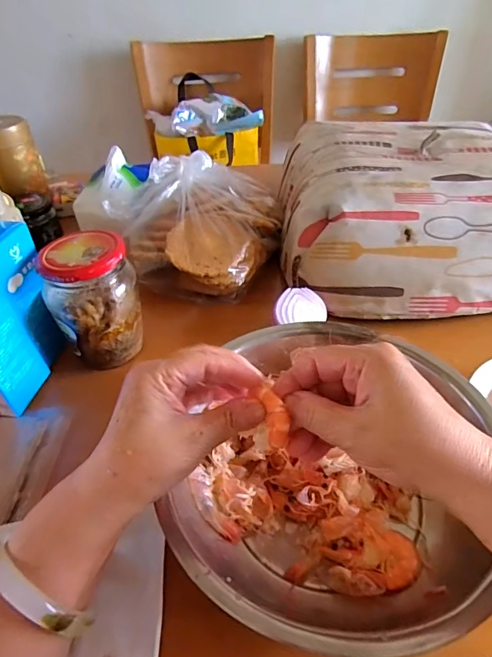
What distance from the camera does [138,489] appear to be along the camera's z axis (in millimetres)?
248

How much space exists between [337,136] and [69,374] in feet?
1.58

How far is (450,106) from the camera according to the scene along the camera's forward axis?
1391 mm

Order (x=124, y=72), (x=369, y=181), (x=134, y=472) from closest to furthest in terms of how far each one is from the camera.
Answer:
(x=134, y=472) → (x=369, y=181) → (x=124, y=72)

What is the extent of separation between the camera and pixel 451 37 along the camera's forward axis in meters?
1.30

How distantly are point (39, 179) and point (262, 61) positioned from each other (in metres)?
0.84

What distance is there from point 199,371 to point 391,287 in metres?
0.31

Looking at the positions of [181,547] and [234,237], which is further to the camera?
[234,237]

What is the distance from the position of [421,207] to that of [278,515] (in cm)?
36.6

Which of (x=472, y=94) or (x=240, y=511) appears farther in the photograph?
(x=472, y=94)

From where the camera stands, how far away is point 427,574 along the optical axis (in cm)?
31.5

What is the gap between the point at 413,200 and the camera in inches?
19.67

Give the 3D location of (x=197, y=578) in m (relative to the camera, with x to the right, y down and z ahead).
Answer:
(-0.028, 0.147, 0.255)

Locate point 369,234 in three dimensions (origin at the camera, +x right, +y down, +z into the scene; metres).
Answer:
(0.140, -0.106, 0.490)

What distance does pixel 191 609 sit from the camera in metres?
0.30

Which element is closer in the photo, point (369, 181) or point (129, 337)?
point (129, 337)

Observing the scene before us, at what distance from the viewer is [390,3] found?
4.496 feet

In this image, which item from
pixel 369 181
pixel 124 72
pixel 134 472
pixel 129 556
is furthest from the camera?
pixel 124 72

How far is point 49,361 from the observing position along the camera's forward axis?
1.546 ft

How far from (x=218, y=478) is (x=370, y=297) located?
0.907ft

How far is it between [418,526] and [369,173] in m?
0.40

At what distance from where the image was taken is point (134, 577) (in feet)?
1.06

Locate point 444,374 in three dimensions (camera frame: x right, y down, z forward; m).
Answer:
(0.167, 0.039, 0.366)
